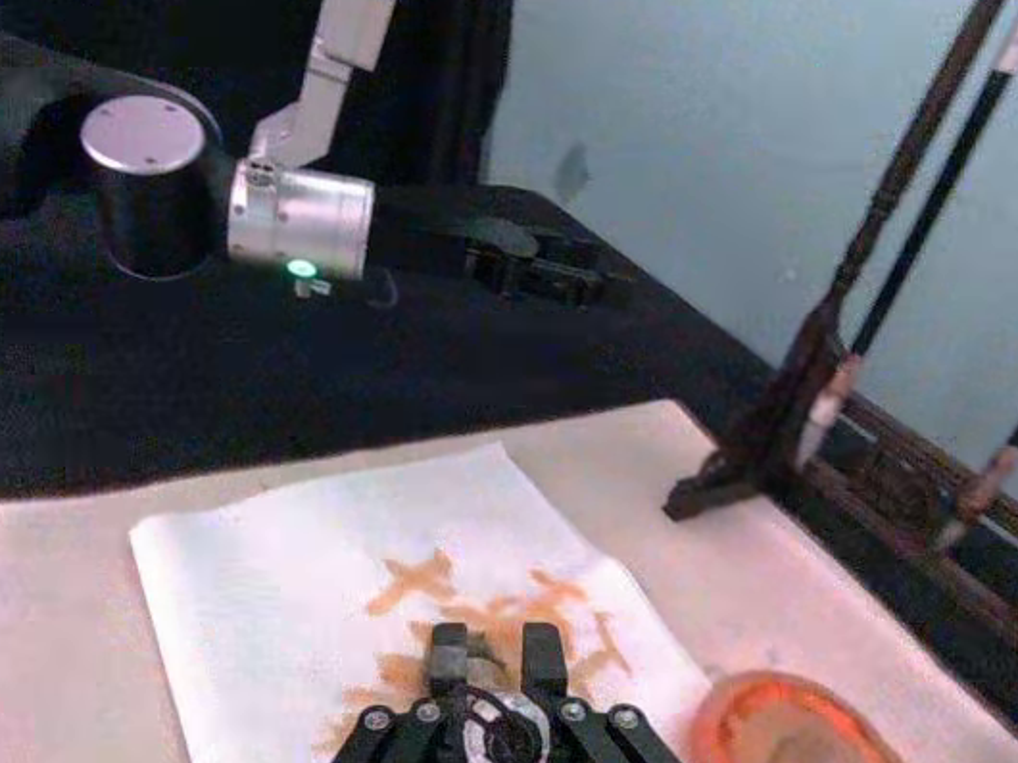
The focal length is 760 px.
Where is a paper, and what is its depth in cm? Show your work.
Pixel: (296, 598)
Edge pixels: (174, 695), (623, 568)
Size in pixels = √((623 - 174)² + (695 - 568)²) = 467 px
Real size ≈ 22.6 cm
Depth = focal length × real size / size in pixels = 760 × 22.6 / 467 = 36.8 cm
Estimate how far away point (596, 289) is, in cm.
40.2
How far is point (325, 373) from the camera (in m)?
0.545
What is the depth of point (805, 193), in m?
0.597
